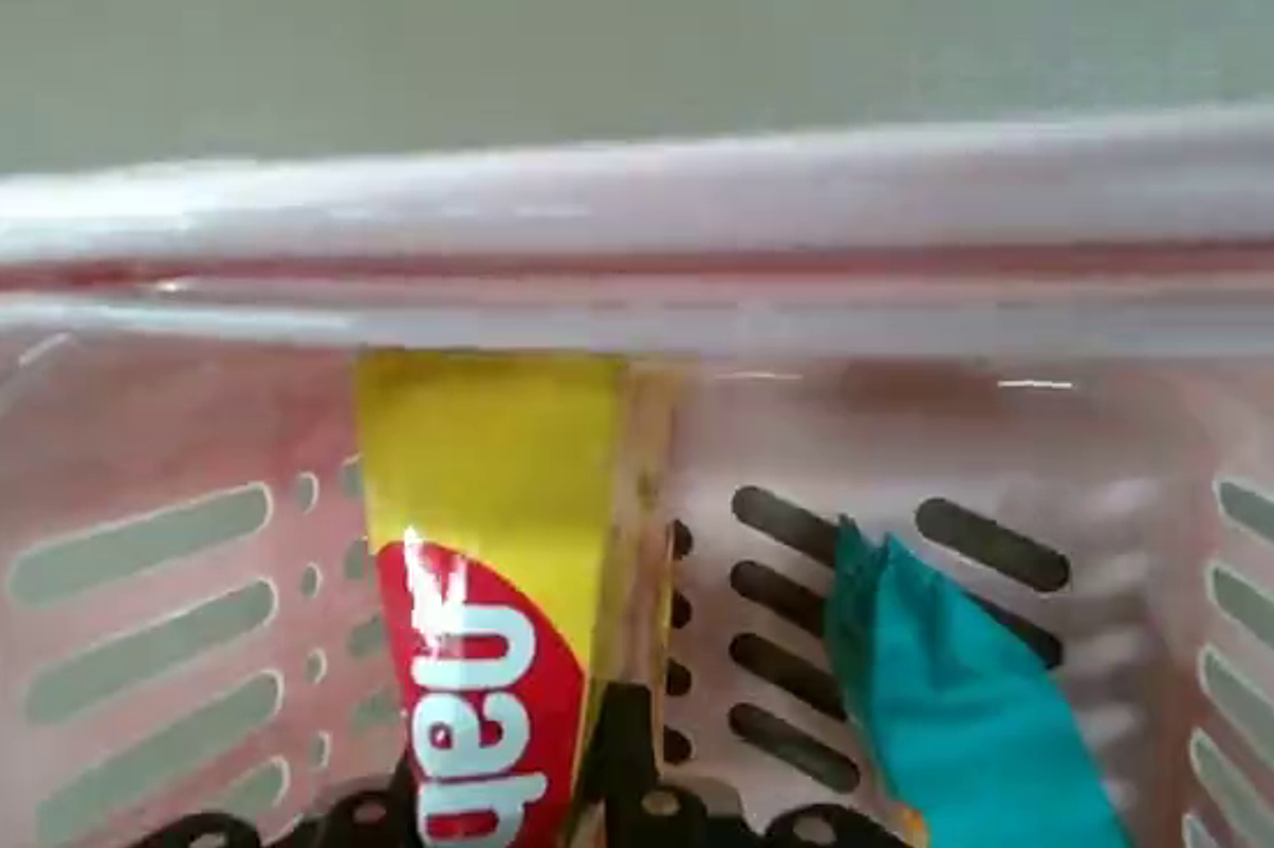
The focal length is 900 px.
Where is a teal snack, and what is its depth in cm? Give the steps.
Location: (976, 747)
Edge pixels: (890, 794), (1070, 710)
Apparent span = sqrt((1070 - 890)**2 + (794 - 710)**2) = 199 px
True span ~ 3.6 cm
Depth = focal length * true span / apparent span = 900 * 3.6 / 199 = 16.3 cm
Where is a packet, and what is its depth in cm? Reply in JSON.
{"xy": [509, 465], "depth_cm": 10.8}
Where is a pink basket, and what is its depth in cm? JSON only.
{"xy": [1043, 336], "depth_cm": 5.0}
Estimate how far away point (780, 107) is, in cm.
19.8
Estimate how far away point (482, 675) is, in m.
0.110
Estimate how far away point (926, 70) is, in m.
0.187
